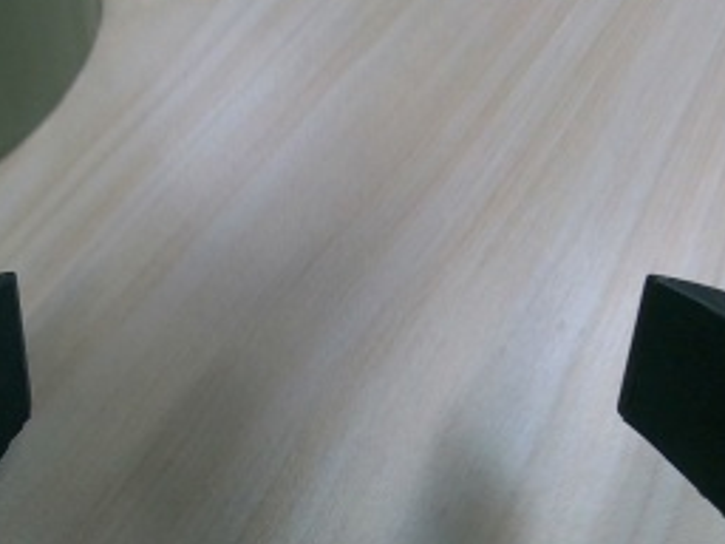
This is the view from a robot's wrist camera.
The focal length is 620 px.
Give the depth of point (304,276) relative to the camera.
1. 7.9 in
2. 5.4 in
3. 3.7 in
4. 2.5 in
2
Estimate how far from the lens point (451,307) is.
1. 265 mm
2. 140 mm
2
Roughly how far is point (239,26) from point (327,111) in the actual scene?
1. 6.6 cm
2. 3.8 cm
2
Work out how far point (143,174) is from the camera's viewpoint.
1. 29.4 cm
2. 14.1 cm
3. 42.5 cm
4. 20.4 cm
2
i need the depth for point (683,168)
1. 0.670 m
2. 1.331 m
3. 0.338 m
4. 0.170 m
4
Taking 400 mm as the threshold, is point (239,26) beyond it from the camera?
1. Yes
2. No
2
